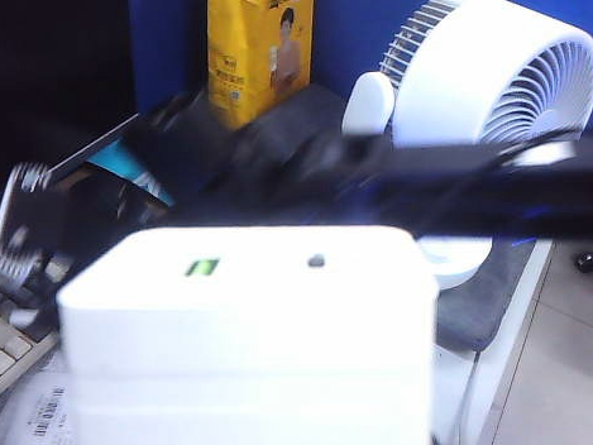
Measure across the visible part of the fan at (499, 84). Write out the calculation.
Physical size ~ 21.8 cm
Endpoints: (385, 55), (591, 108)
Size in pixels = sqrt((591 - 385)**2 + (108 - 55)**2) = 213 px
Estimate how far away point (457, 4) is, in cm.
55.6
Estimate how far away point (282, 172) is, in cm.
34.0
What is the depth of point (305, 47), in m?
0.884
